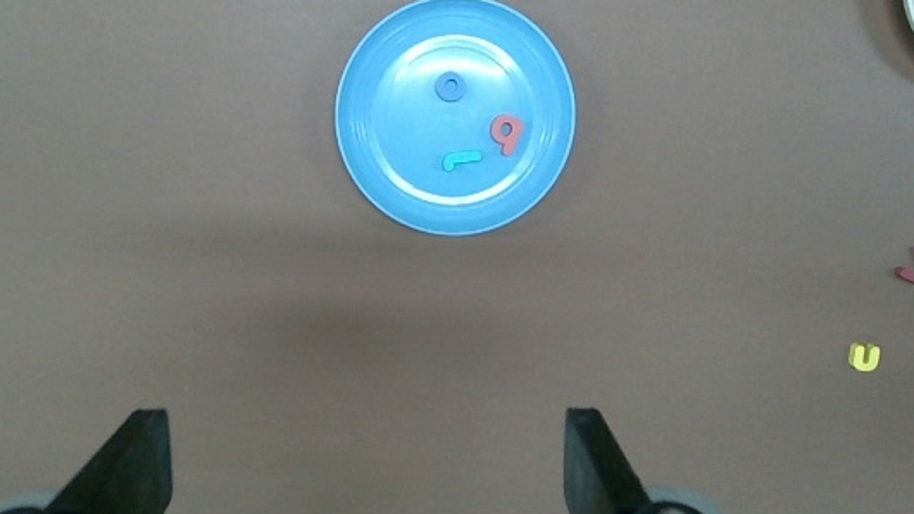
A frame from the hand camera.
how far forward along the tool axis is the blue plate near 390,164 relative to the finger tips
A rough figure will do. 41 cm
From the wrist camera's point of view, how high or low is the blue plate near 390,164 relative to the gripper's aim? A rough figure will do. up 3 cm
